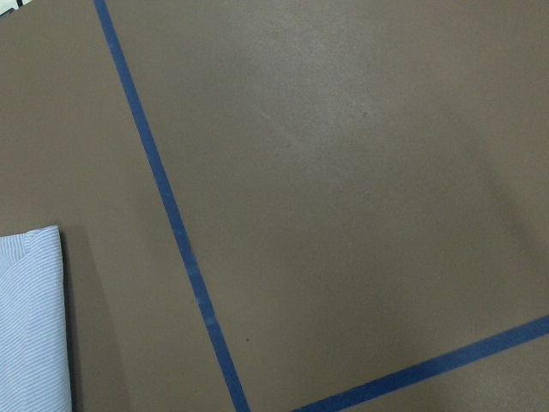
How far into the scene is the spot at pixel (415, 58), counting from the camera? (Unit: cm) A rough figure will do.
~27 cm.
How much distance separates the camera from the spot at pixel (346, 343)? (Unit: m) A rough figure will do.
~0.26 m.
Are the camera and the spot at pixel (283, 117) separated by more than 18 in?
Nope.
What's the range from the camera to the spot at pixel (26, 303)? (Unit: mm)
~314 mm.
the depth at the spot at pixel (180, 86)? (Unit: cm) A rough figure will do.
~31 cm.
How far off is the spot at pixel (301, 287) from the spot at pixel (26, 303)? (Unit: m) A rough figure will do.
~0.22 m.
